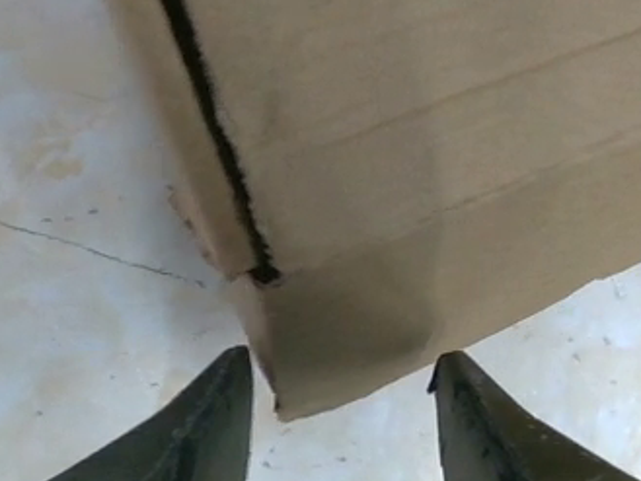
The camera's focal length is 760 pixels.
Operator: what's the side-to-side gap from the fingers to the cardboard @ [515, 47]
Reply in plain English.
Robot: Looks like 2.5 cm right.
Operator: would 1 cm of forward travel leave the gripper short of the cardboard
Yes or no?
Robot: Yes.
